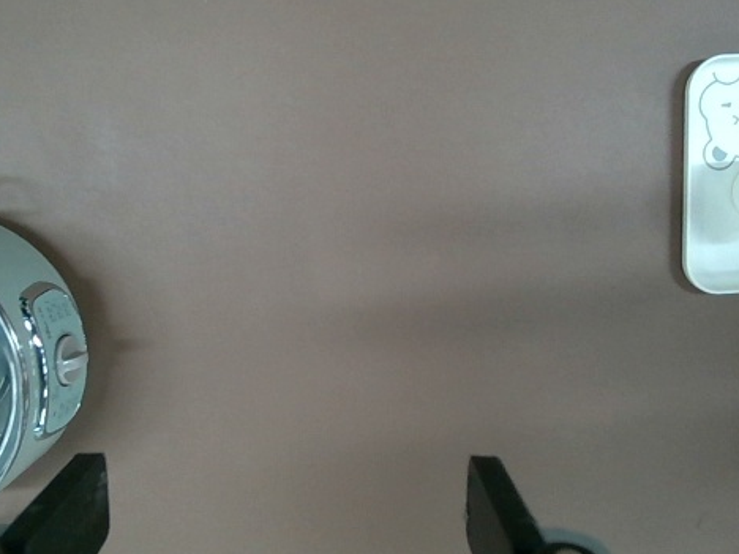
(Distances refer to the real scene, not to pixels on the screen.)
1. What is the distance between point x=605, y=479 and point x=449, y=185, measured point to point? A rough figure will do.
approximately 0.33 meters
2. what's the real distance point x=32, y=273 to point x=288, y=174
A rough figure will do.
approximately 0.23 meters
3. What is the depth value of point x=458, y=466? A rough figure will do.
approximately 0.61 meters
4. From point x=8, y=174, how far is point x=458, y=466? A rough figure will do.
approximately 0.50 meters
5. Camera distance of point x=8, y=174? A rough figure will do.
approximately 0.53 meters
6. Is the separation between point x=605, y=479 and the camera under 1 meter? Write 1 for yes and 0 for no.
1
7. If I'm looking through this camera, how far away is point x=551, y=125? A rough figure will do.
approximately 0.58 meters
